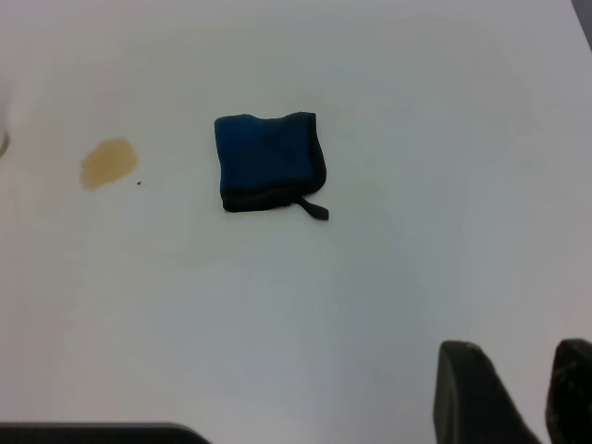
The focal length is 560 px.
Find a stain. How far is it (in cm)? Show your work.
Location: (112, 161)
Edges: (80, 175), (133, 149)
Size in the image = sqrt((133 - 80)^2 + (175 - 149)^2) = 59 px
Actual size ≈ 6.1 cm
Distance from the camera = focal length * actual size / size in the image = 560 * 6.1 / 59 = 57.9 cm
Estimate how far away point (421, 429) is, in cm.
43.5
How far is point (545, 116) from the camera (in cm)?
60.6
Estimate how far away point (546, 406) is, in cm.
43.9
